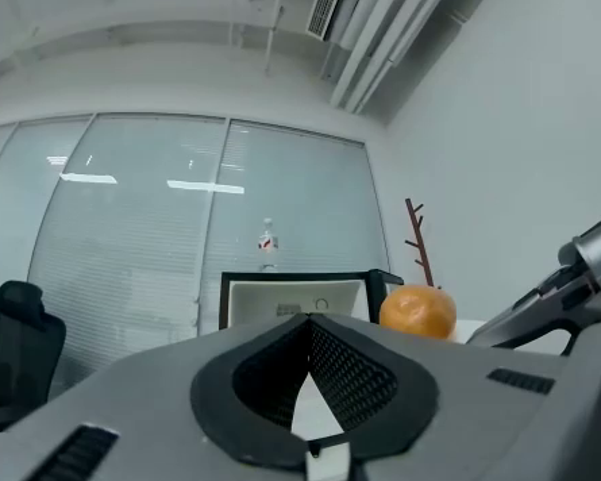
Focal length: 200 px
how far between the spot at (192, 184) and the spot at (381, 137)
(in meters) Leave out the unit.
1.532
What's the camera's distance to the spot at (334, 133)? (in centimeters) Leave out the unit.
140.5
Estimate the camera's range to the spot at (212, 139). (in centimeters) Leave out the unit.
115.6
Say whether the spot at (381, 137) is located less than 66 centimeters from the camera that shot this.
No
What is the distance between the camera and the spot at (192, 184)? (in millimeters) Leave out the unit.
1049
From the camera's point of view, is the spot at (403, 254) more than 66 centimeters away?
Yes
